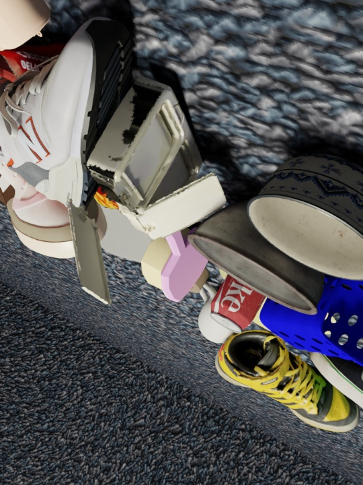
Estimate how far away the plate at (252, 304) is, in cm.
86.9
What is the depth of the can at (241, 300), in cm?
73.9
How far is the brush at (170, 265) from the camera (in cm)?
76.3
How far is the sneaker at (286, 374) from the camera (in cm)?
92.9
